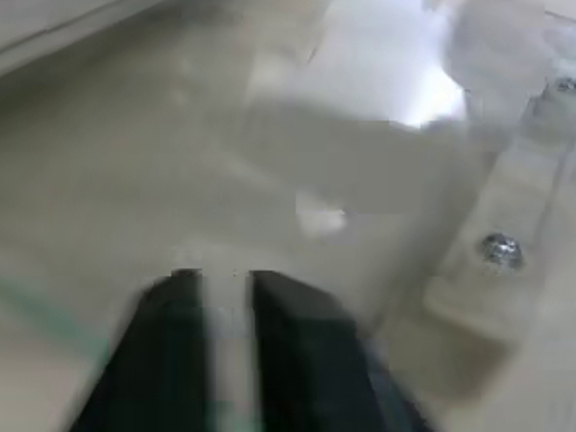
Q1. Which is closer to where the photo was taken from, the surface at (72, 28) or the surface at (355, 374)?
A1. surface at (355, 374)

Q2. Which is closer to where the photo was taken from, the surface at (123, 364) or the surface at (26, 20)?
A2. surface at (123, 364)

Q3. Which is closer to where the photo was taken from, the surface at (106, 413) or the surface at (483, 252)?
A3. surface at (106, 413)

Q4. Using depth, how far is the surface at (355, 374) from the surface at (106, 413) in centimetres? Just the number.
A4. 2.3

